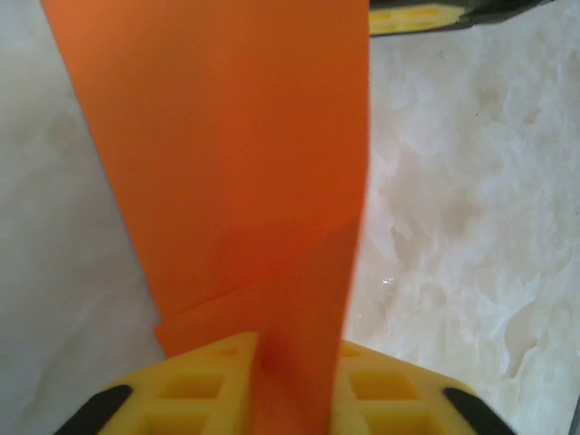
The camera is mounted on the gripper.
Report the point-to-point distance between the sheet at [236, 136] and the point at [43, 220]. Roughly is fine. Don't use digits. Five centimetres
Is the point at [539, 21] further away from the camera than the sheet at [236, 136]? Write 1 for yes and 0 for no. 1
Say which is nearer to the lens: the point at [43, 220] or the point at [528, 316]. The point at [43, 220]
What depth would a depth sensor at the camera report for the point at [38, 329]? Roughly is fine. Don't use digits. Nine centimetres
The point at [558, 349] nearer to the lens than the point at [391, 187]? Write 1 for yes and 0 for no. 0
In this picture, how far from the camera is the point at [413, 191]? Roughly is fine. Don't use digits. Fifteen centimetres
